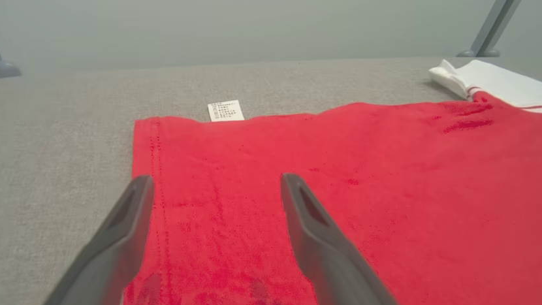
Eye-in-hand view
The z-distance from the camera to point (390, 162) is 0.218 m.
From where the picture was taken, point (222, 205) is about 0.179 m away.
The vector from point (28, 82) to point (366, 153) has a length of 0.303 m.
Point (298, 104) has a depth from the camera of 0.271 m.
